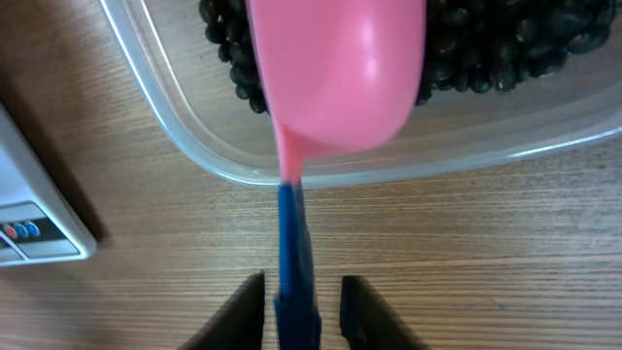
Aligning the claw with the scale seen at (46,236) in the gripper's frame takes 0.210 m to the left and 0.078 m down.
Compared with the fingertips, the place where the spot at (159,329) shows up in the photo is lower.
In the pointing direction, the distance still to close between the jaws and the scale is 0.133 m.
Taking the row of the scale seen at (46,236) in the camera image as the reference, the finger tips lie below it.
